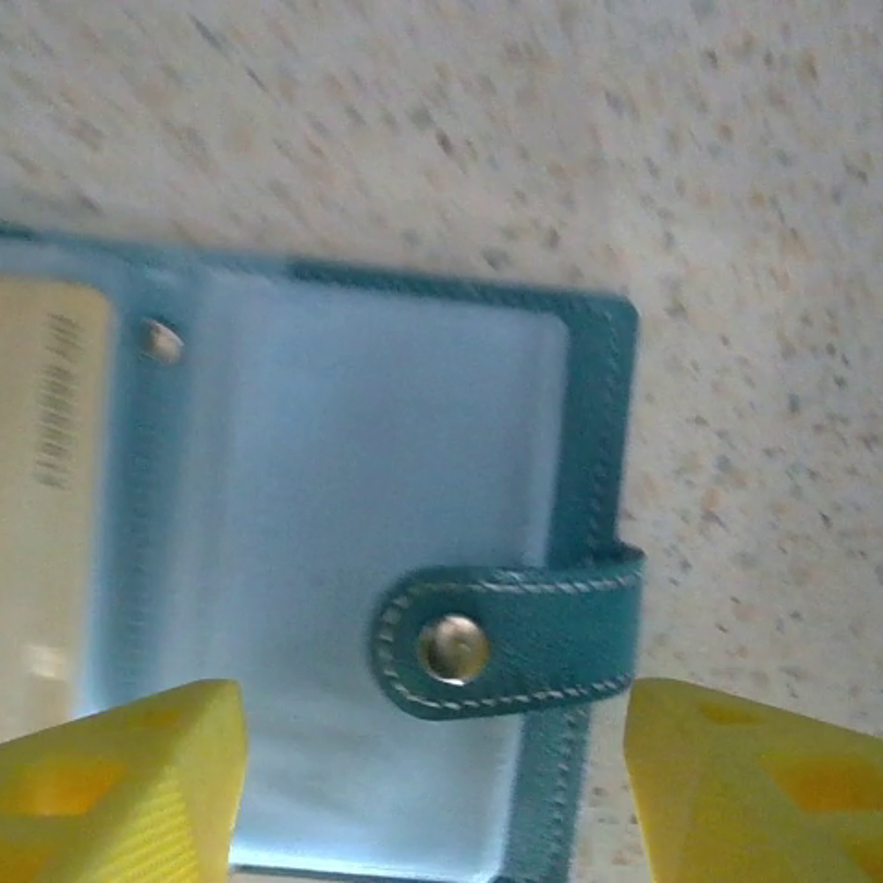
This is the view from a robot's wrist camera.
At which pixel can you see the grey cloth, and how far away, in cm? not in the image
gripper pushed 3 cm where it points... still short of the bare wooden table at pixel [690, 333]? not in frame
